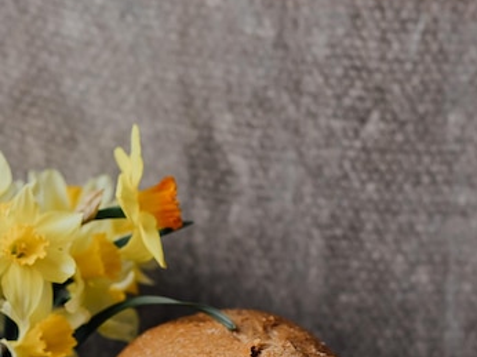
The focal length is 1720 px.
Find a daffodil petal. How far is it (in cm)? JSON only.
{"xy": [152, 237], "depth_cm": 94.8}
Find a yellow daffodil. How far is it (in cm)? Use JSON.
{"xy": [146, 201], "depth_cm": 96.1}
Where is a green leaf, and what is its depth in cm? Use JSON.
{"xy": [146, 302], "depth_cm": 96.6}
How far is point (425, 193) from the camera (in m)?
1.037
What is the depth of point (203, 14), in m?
1.045
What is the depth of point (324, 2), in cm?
103.1
